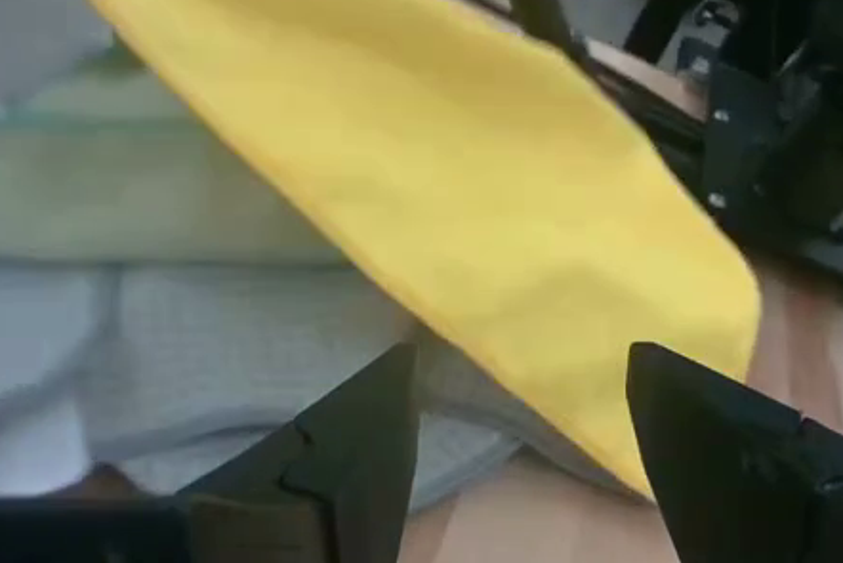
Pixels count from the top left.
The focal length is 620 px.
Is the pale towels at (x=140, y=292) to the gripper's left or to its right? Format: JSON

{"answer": "left"}

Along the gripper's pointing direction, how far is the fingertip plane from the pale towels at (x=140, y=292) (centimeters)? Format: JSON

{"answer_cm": 8.9}

